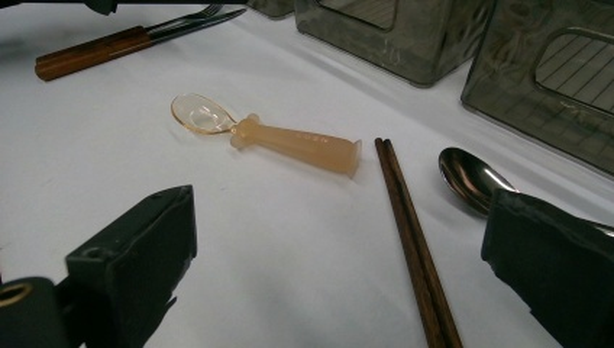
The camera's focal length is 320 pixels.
**Question:** What depth would a depth sensor at the camera report for the metal spoon at <468, 177>? Report lengths in inches. Use a full sentence.
**Answer:** The estimated depth of the metal spoon at <468, 177> from the camera is 6 in.

**Question:** What depth would a depth sensor at the camera report for the surface at <517, 121>? Report lengths in inches. Use a full sentence.
**Answer:** The estimated depth of the surface at <517, 121> from the camera is 7 in.

**Question:** What depth would a depth sensor at the camera report for the amber plastic spoon at <290, 138>? Report lengths in inches. Use a full sentence.
**Answer:** The estimated depth of the amber plastic spoon at <290, 138> from the camera is 7 in.

**Question:** What depth would a depth sensor at the camera report for the surface at <494, 221>? Report lengths in inches. Use a full sentence.
**Answer:** The estimated depth of the surface at <494, 221> from the camera is 3 in.

**Question:** What depth would a depth sensor at the camera report for the surface at <73, 219>? Report lengths in inches. Use a full sentence.
**Answer:** The estimated depth of the surface at <73, 219> from the camera is 7 in.

**Question:** What depth would a depth sensor at the camera report for the surface at <451, 183>? Report lengths in inches. Use a full sentence.
**Answer:** The estimated depth of the surface at <451, 183> from the camera is 6 in.

